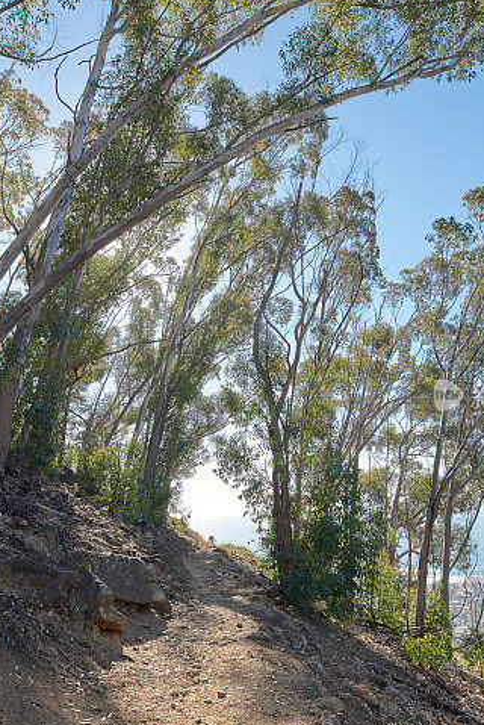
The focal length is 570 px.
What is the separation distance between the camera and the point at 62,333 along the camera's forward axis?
10023 mm

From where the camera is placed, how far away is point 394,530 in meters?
19.7

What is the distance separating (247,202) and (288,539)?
962cm

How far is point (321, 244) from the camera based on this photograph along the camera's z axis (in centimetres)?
1368

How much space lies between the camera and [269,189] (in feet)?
50.5

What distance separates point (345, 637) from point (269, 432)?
3.66 m

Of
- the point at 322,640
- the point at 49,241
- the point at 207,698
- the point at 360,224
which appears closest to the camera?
the point at 207,698

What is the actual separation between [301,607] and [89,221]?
7152 mm

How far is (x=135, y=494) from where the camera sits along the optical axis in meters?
12.3

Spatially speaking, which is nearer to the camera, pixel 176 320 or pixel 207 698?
pixel 207 698

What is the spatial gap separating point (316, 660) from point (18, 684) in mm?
4225

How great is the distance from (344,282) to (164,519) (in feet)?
26.3

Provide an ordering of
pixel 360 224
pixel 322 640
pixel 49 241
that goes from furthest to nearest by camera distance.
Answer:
1. pixel 360 224
2. pixel 49 241
3. pixel 322 640

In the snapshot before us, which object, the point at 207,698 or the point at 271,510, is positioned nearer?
the point at 207,698

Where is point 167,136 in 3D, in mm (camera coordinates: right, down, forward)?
(-1172, -3561, 9312)

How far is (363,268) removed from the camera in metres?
14.4

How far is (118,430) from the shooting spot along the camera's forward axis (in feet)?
79.3

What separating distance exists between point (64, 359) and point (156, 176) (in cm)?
376

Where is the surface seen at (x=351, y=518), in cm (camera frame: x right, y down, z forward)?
(172, 244, 865)

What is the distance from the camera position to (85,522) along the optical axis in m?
7.51

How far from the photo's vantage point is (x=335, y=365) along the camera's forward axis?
14.7 metres

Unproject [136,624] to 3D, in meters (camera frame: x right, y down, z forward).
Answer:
(-1.05, 2.64, 5.61)

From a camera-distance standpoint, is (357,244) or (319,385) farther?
(357,244)
